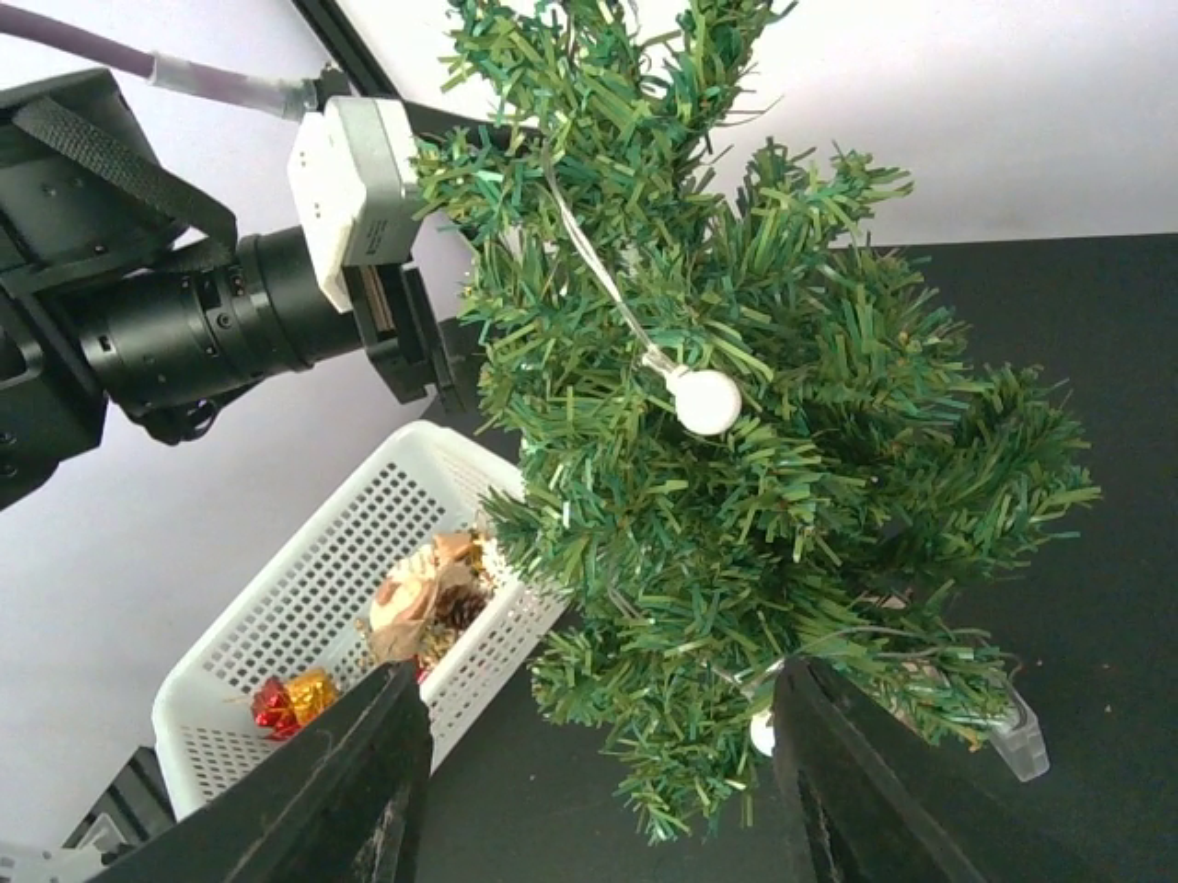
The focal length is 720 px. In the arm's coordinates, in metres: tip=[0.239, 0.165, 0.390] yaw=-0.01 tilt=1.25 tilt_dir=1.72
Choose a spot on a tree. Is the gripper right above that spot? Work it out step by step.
Tree: at (737, 460)
Spot straight below the gripper: below the picture
Gap right in the picture: about 0.007 m
Gap up in the picture: about 0.104 m
Picture right, in the arm's axes = (cos(yaw), sin(yaw)) = (cos(-0.01), sin(-0.01)) = (1.000, -0.010)
Picture up, in the arm's axes = (-sin(yaw), cos(yaw)) = (0.010, 1.000)
Move = gap right * picture right + gap up * picture up = 0.007 * (1.000, -0.010) + 0.104 * (0.010, 1.000) = (0.008, 0.104) m
New position = tip + move = (0.239, 0.165) + (0.008, 0.104) = (0.247, 0.269) m
Length of the move = sqrt(0.008^2 + 0.104^2) = 0.104 m
Lined up (within 0.02 m)? 0.104 >= 0.02, so no
